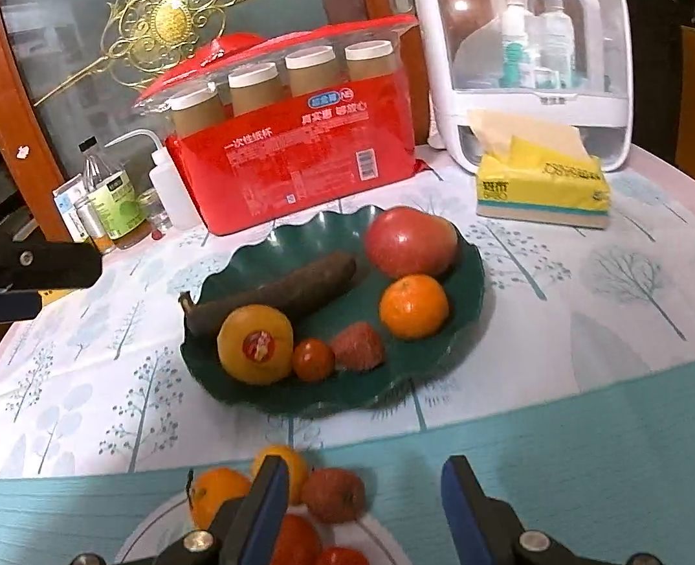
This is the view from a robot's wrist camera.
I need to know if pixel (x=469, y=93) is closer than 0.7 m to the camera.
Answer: Yes.
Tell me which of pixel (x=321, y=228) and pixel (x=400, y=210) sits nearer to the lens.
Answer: Pixel (x=400, y=210).
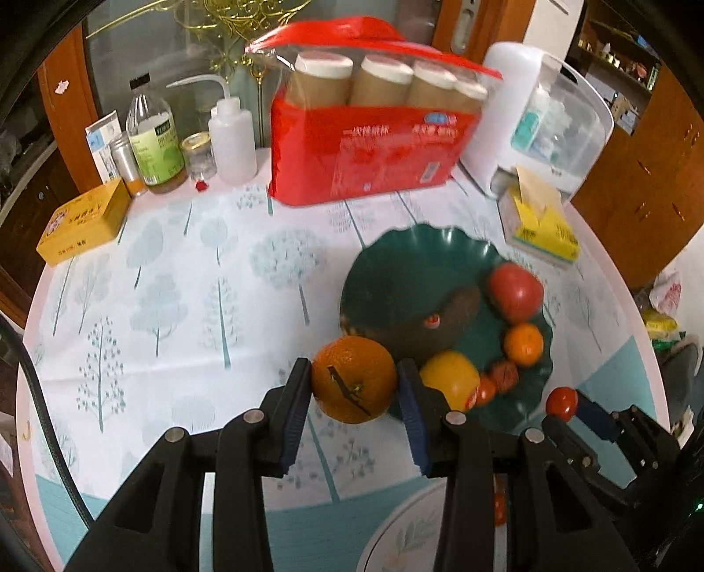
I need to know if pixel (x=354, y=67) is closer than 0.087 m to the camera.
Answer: No.
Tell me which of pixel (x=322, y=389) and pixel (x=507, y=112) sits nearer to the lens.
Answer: Pixel (x=322, y=389).
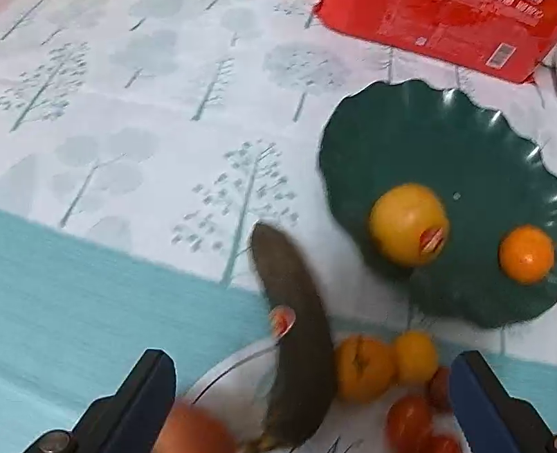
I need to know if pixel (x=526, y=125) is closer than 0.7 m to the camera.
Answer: Yes.
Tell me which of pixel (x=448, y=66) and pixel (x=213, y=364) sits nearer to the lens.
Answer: Pixel (x=213, y=364).
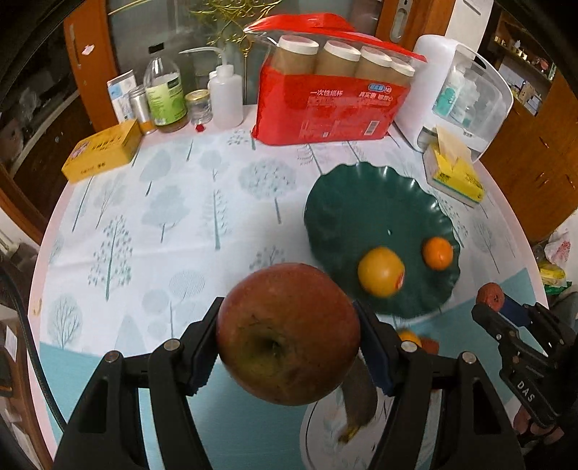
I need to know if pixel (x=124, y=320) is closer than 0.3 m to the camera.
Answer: Yes.
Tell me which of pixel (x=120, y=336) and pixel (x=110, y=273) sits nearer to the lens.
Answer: Pixel (x=120, y=336).
